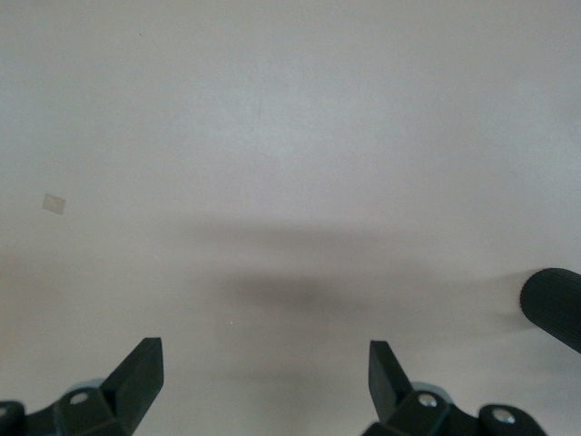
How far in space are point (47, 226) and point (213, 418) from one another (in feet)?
1.244

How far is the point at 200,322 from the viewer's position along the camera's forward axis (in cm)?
52.2

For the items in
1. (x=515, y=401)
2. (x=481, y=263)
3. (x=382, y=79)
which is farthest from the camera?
(x=515, y=401)

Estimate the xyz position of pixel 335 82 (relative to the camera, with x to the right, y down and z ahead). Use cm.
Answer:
(5.8, -18.7, 47.6)

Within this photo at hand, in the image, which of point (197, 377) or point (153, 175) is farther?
point (197, 377)

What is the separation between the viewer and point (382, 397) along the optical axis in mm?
127

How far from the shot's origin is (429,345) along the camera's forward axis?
0.537 metres

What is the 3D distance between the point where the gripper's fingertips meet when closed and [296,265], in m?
0.349

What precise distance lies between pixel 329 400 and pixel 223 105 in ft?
1.535

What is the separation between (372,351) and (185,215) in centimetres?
40.8

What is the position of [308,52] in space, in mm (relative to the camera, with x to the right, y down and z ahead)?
(21, -225, 470)

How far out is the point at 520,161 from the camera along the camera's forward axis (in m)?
0.499

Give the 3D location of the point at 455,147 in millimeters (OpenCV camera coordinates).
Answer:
(230, -102, 494)

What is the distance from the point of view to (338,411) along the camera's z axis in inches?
21.61

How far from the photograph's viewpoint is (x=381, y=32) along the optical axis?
1.537 feet

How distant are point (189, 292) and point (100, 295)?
5.15 inches

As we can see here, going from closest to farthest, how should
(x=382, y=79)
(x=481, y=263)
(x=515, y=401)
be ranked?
1. (x=382, y=79)
2. (x=481, y=263)
3. (x=515, y=401)

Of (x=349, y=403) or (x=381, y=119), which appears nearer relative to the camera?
(x=381, y=119)

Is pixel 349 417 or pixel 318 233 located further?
pixel 349 417

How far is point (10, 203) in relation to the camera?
1.605ft

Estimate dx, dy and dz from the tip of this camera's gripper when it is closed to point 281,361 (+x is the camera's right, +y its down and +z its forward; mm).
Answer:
(-6, 156, 370)

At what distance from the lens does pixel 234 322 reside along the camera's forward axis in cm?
52.3

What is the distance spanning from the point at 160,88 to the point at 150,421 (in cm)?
49.9

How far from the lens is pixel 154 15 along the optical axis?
458 millimetres

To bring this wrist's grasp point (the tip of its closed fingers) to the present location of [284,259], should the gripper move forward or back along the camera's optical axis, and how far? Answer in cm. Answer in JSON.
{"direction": "forward", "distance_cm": 34.7}

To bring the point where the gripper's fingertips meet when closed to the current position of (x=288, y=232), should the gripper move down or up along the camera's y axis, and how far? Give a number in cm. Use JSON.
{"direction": "up", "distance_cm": 4.2}

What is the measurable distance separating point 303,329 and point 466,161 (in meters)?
0.340
